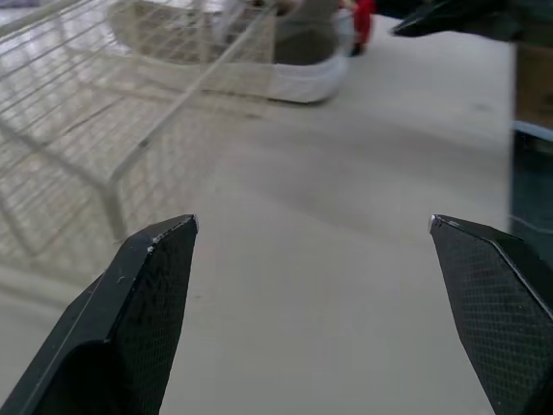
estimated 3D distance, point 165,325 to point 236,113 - 29.3 cm
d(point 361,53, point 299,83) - 16.7 cm
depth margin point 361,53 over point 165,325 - 42.3 cm
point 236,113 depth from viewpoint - 34.8 cm
